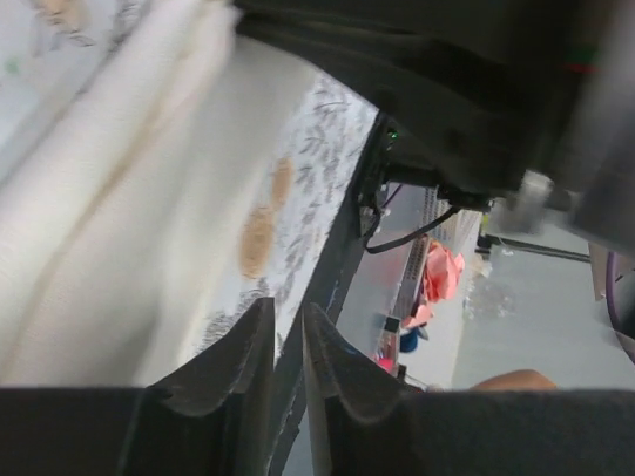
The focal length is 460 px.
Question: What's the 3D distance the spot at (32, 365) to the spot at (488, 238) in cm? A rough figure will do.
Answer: 322

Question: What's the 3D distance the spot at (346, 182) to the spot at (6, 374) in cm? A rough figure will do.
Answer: 33

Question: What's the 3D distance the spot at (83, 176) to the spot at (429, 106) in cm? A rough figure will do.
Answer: 10

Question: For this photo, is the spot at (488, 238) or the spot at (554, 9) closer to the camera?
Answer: spot at (554, 9)

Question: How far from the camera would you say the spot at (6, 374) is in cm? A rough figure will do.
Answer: 11

